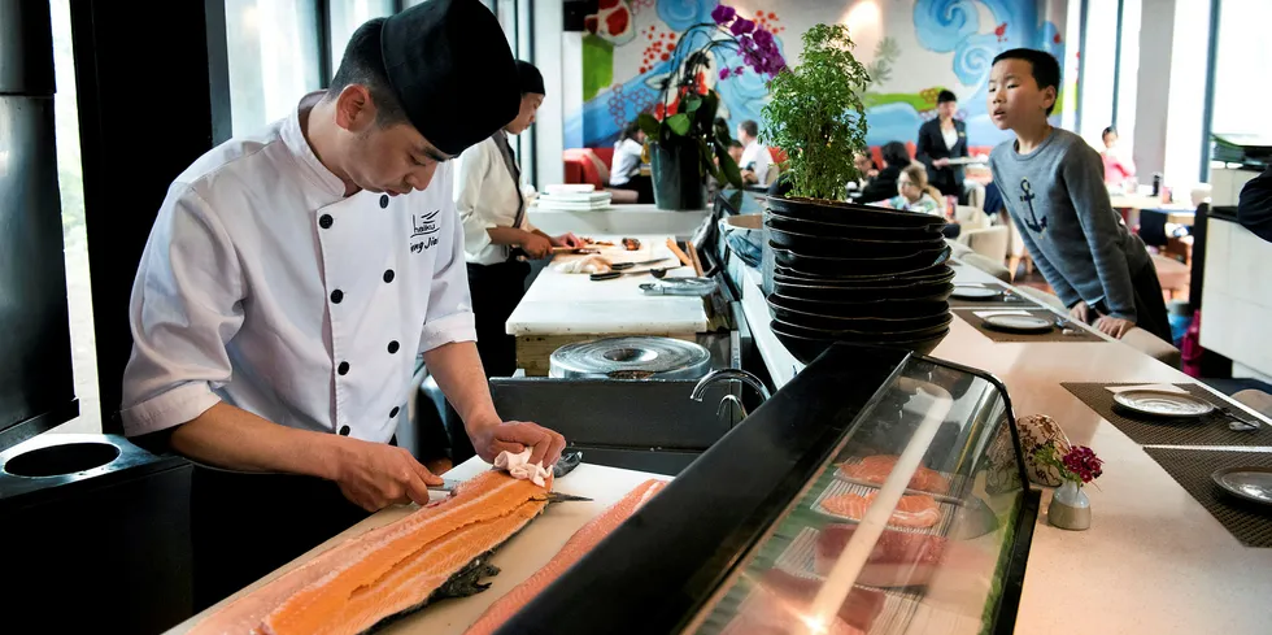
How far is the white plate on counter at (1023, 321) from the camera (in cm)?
296.7
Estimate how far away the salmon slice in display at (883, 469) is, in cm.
114.8
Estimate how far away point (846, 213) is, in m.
1.712
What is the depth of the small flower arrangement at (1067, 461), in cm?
162.4
